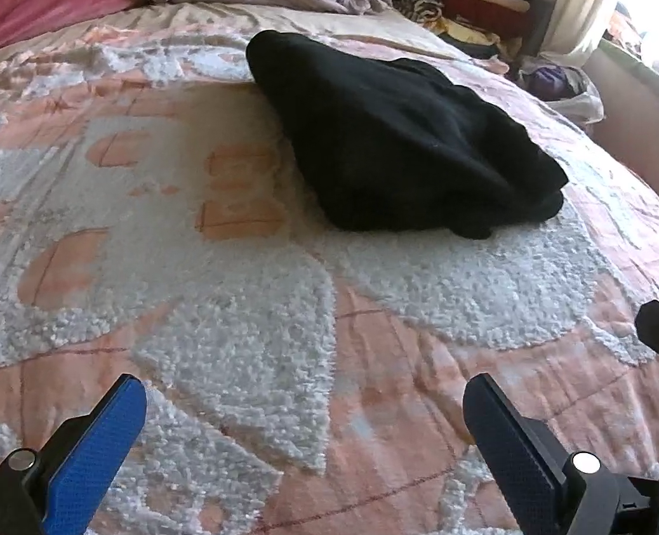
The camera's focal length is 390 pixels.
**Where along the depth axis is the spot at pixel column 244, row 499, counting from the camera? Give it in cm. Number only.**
11.4

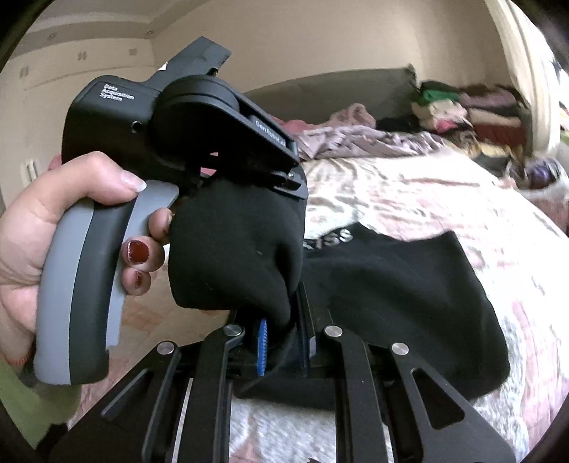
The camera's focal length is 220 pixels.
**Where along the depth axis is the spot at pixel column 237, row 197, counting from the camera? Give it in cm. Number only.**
10.2

